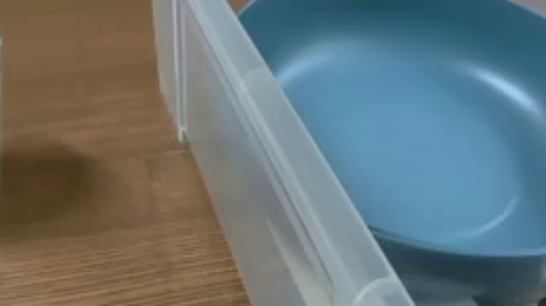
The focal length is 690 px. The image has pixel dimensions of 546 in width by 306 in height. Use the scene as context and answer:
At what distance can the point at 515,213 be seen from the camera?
0.353 m

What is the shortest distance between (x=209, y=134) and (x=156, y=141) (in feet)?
0.232

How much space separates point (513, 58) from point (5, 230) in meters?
0.285

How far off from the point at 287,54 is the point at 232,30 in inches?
6.65

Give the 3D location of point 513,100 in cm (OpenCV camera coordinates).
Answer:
(12.9, -2.9, 38.9)

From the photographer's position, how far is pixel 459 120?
39.2 cm

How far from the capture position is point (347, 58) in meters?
0.405

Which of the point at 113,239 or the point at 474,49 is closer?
the point at 113,239

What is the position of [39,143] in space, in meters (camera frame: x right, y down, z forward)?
(-0.130, -0.005, 0.373)

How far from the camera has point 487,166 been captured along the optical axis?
1.227 feet

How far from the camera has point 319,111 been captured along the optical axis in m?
0.377

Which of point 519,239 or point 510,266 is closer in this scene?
point 510,266

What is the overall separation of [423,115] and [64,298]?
215 millimetres

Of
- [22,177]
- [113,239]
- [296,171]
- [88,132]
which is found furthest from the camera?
[88,132]

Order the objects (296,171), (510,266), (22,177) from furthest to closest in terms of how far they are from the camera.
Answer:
(22,177), (510,266), (296,171)

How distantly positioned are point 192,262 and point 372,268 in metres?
0.183

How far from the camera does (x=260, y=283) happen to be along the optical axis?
281 mm

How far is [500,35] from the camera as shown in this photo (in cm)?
40.1

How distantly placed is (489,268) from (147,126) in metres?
0.206

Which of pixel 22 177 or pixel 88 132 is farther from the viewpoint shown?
pixel 88 132

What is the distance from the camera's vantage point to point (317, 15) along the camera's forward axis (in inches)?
15.67

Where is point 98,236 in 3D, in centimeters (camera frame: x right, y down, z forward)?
(-8.3, 3.9, 32.3)

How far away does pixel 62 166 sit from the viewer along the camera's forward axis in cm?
36.0
